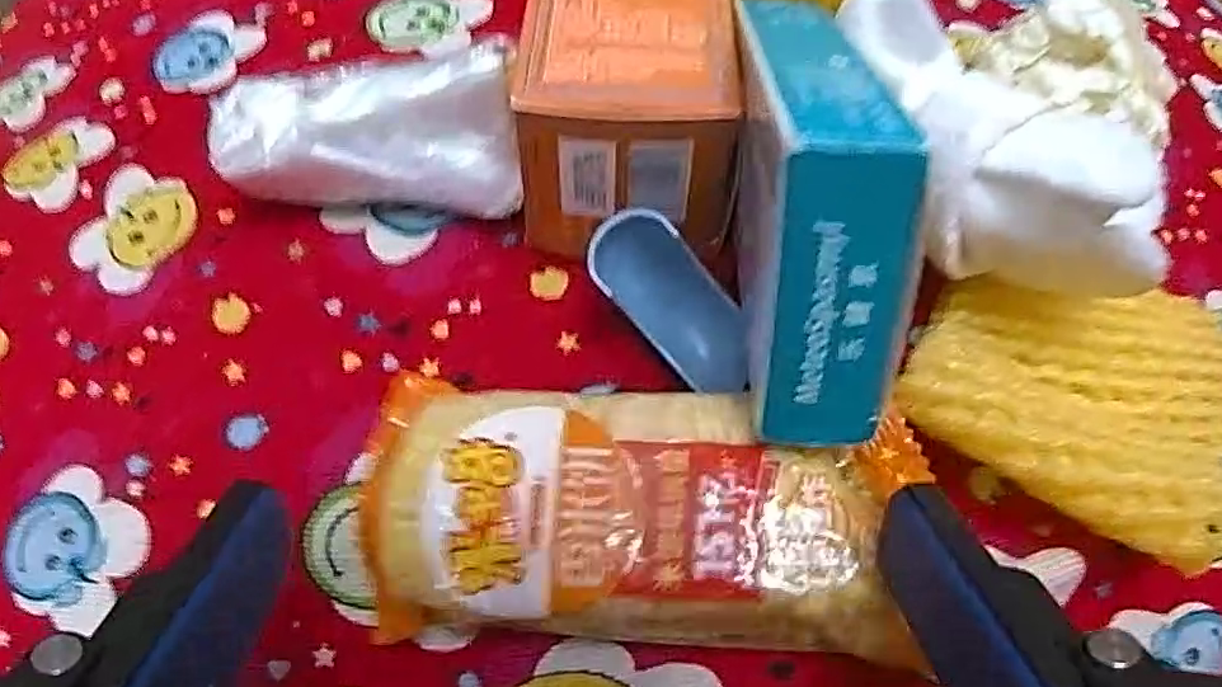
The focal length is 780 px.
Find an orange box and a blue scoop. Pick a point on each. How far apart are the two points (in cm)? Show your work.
Orange box: at (629, 107), depth ≈ 14.1 cm
Blue scoop: at (667, 310), depth ≈ 14.9 cm
Gap in the image plane ≈ 3.8 cm
Depth gap = 14.9 − 14.1 = 0.8 cm
Total distance = √(gap in the image plane² + depth gap²) = √(3.8² + 0.8²) = 3.9 cm
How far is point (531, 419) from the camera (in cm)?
12.6
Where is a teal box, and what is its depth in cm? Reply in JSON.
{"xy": [839, 246], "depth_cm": 9.6}
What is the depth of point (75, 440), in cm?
14.4
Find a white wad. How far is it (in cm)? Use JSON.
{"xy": [1035, 183], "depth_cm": 12.3}
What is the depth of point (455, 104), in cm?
16.4
